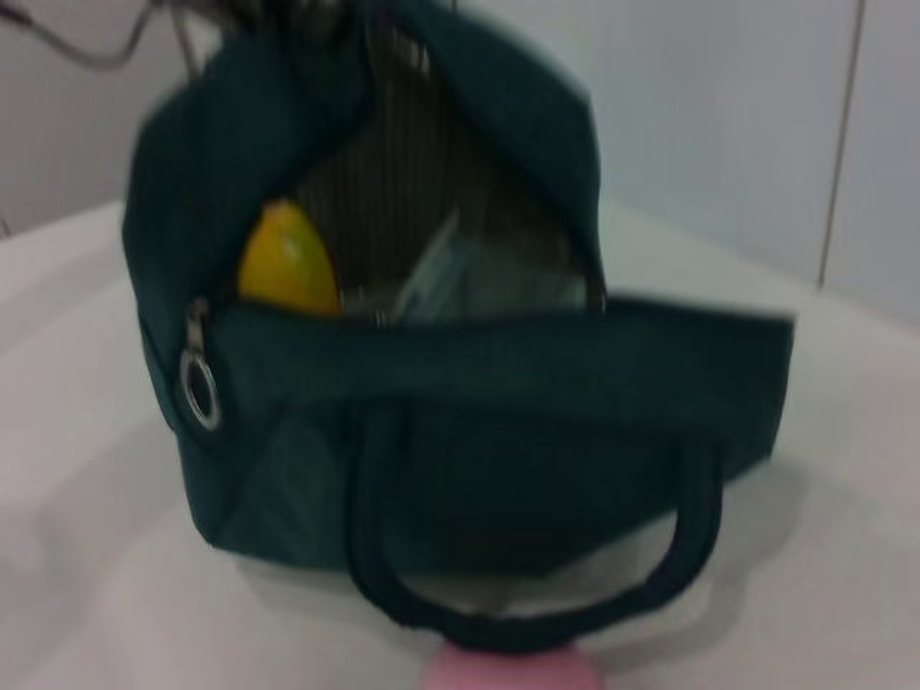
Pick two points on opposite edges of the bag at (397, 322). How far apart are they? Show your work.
Real size ≈ 26.3 cm
Opposite edges: (184, 90), (659, 607)
Apparent size = √((659 − 184)² + (607 − 90)²) = 702 px
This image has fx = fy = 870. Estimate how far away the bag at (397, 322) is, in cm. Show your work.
Distance from the camera = focal length × real size / apparent size = 870 × 26.3 / 702 = 32.6 cm
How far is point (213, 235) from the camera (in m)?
0.33
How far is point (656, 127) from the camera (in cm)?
60.3
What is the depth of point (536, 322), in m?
0.31
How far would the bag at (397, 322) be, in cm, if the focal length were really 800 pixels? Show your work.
Distance from the camera = focal length × real size / apparent size = 800 × 26.3 / 702 = 30.0 cm
